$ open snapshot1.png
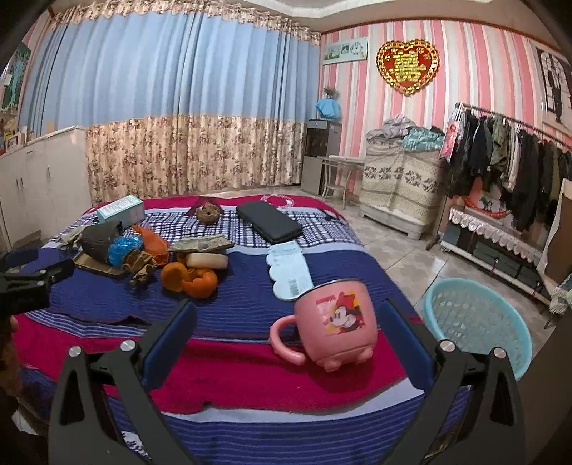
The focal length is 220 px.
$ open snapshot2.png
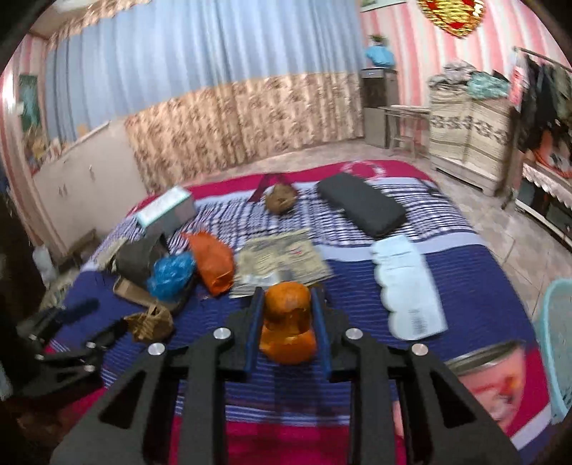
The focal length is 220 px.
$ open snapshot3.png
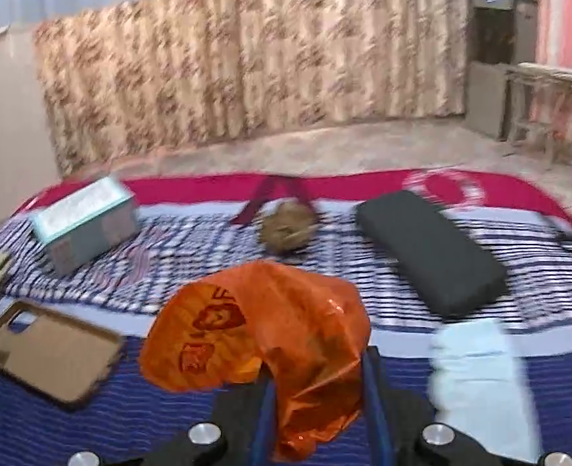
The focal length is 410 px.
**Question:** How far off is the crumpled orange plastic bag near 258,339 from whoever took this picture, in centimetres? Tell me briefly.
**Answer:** 10 cm or so.

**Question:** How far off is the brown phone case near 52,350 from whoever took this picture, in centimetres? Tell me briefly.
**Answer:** About 28 cm from the camera.

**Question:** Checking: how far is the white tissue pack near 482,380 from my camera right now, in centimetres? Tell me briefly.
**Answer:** Roughly 21 cm.

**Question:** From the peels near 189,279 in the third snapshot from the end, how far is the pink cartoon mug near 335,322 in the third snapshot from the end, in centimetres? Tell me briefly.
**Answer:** Roughly 18 cm in a straight line.

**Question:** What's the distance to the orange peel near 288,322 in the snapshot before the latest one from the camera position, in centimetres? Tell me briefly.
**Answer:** Depth: 12 cm.

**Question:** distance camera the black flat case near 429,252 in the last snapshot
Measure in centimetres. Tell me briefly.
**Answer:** The camera is 33 cm from the black flat case near 429,252 in the last snapshot.

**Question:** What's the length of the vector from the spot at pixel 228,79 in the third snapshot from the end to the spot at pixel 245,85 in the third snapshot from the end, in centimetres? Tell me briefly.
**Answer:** Approximately 24 cm.

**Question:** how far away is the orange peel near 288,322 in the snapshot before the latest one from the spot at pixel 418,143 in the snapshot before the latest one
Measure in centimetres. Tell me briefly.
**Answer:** Straight line: 268 cm.

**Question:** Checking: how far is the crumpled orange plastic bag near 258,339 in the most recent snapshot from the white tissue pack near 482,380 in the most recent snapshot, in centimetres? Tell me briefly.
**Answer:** It's about 17 cm.

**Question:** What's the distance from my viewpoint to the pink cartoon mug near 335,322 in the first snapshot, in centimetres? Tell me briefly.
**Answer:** About 17 cm from the camera.

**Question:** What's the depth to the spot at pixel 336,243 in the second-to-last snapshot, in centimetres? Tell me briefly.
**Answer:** Somewhere near 29 cm.

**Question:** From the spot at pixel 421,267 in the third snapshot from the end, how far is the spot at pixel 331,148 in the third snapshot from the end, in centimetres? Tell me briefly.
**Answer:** It's about 195 cm.

